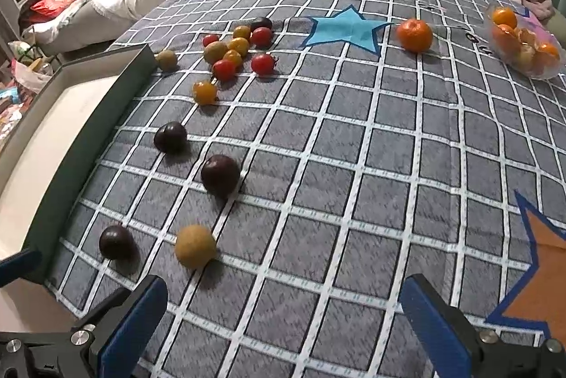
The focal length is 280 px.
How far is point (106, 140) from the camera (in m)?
0.244
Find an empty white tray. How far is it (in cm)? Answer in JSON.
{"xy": [64, 124], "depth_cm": 27.3}
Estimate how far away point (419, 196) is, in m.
0.169
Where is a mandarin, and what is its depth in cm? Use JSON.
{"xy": [413, 35], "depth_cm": 22.4}
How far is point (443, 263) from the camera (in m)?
0.146
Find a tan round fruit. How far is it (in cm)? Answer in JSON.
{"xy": [195, 245], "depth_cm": 15.4}
